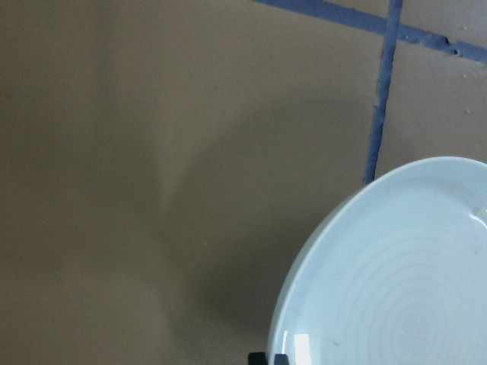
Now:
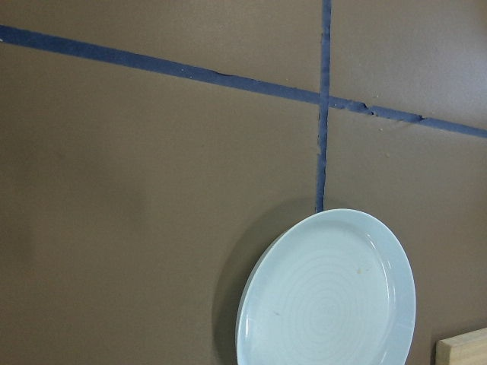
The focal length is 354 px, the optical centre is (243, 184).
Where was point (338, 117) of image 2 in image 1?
[409, 55]
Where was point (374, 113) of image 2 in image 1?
[457, 52]
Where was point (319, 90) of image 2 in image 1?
[386, 15]
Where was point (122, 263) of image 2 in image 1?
[100, 243]
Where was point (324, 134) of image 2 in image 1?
[386, 79]
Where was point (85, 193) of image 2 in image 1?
[47, 149]
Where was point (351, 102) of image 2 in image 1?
[429, 34]
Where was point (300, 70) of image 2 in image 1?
out of view
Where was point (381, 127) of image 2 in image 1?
[464, 72]
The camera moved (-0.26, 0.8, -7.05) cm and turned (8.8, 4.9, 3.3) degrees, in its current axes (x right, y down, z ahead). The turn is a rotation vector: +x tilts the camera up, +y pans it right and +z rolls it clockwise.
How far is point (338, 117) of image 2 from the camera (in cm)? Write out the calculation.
Match in image 1: (409, 55)
Lens distortion: small
Corrected for the turn = (409, 55) rotated by (-8.8, -4.9, -3.3) degrees = (362, 109)
Disparity in x = 362 - 338 = 24 px
Pixels from centre = 362 - 243 = 119 px
Depth = (focal length · move right - pixels from centre · move ahead) / disparity = (354 · (-0.26) - 119 · (-7.05)) / 24 = (-92.04 - (-838.95)) / 24 = 746.91 / 24 = 31.1 cm
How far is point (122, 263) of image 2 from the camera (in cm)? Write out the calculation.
Match in image 1: (100, 243)
Lens distortion: small
Corrected for the turn = (100, 243) rotated by (-8.8, -4.9, -3.3) degrees = (62, 314)
Disparity in x = 62 - 122 = -60 px
Pixels from centre = 62 - 243 = -181 px
Depth = (focal length · move right - pixels from centre · move ahead) / disparity = (354 · (-0.26) - (-181) · (-7.05)) / (-60) = (-92.04 - 1276.05) / (-60) = -1368.09 / (-60) = 22.8 cm
